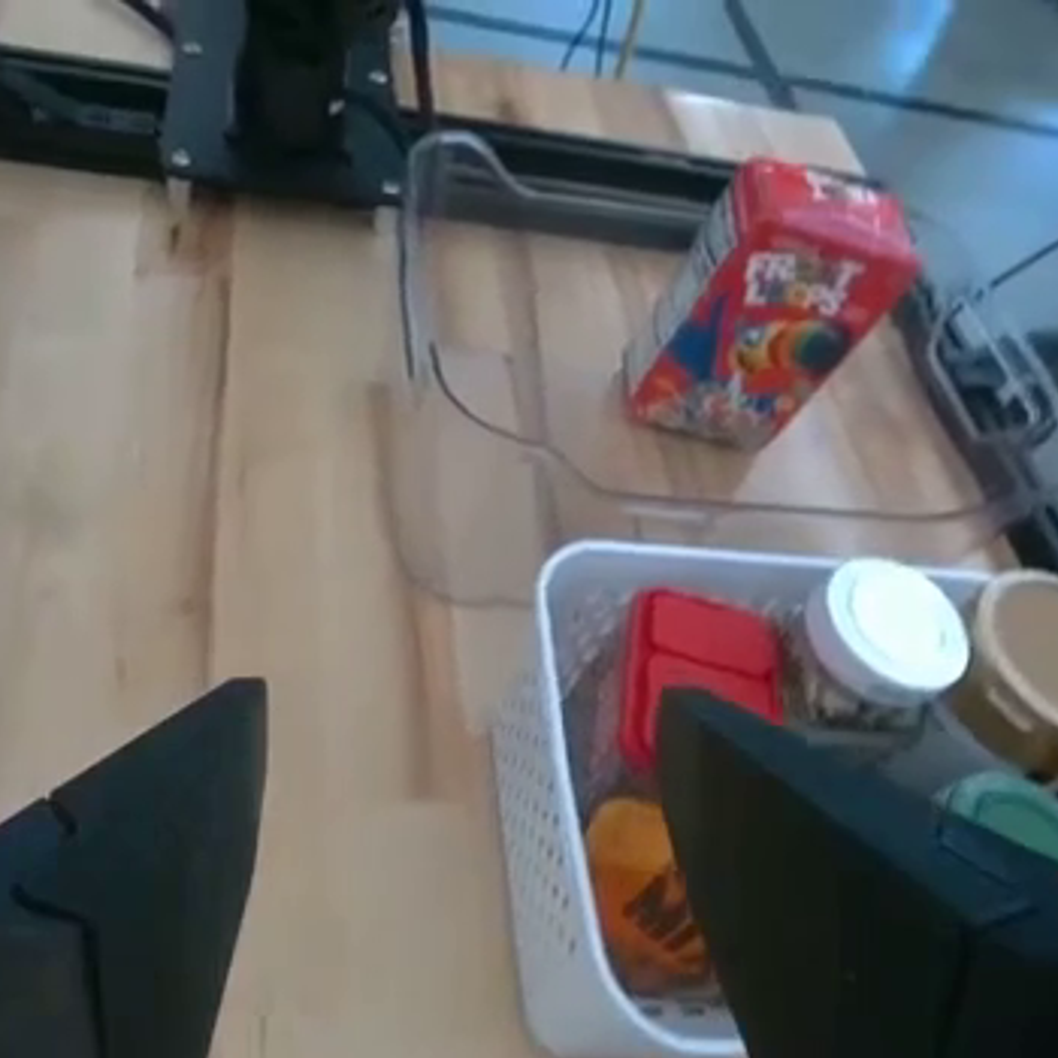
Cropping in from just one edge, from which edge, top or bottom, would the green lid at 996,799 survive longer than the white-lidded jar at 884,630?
top

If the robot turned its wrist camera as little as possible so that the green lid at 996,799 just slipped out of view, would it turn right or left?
left

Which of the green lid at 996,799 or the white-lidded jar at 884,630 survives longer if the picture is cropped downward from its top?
the green lid

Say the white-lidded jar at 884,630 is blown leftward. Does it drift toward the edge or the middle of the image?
the middle

